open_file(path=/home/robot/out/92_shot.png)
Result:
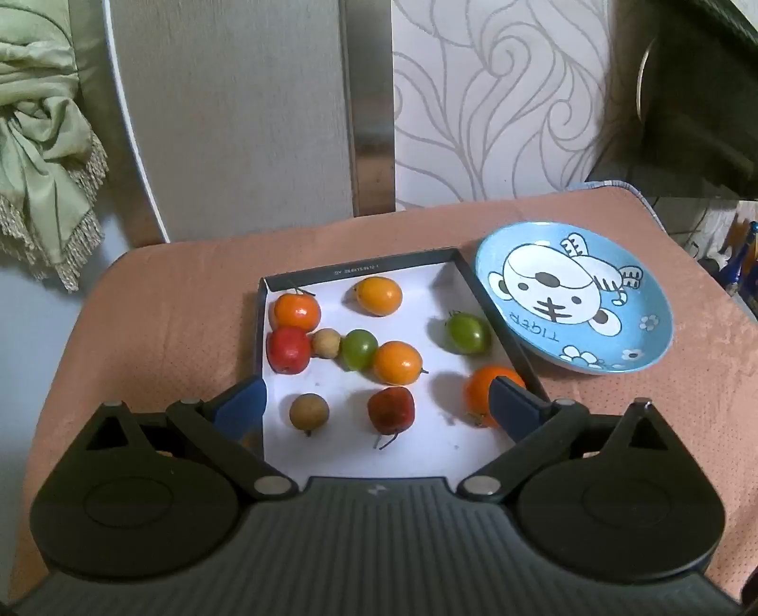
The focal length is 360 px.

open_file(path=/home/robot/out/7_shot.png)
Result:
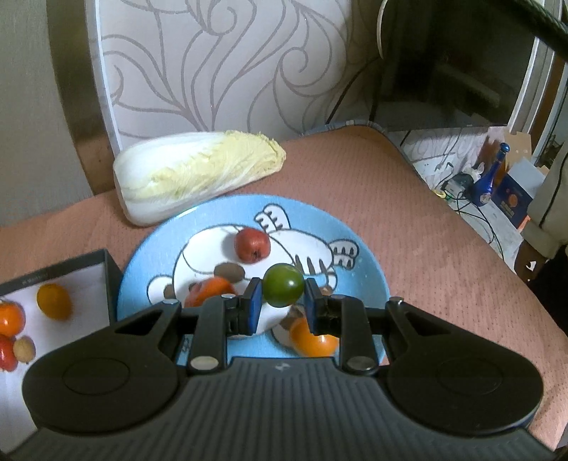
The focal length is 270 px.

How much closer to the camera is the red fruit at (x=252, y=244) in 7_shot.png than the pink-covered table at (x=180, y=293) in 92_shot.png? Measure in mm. 117
